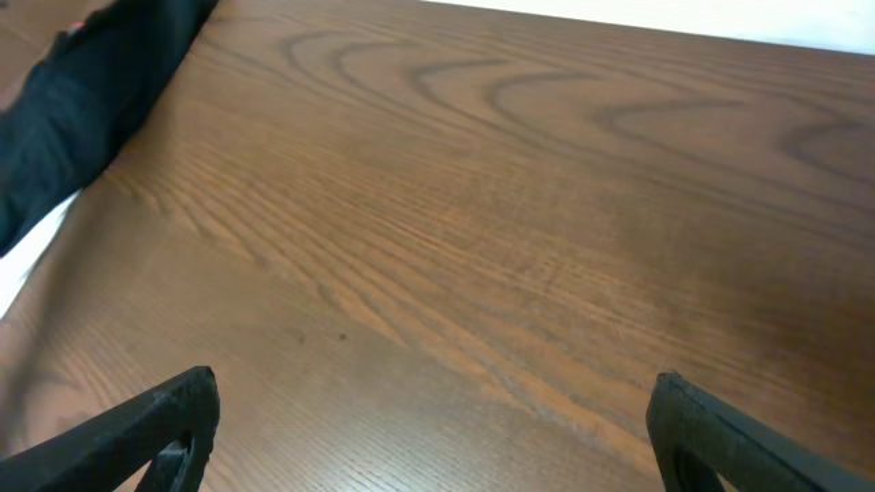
For the fingers to line up with the bright white strip at (830, 25), the hand should shift 29.6 cm right.
In the tool frame, the up-or-down offset from the tool line to the bright white strip at (830, 25) is 8.3 cm up.
The distance between the lens and the bright white strip at (830, 25) is 33.0 cm.
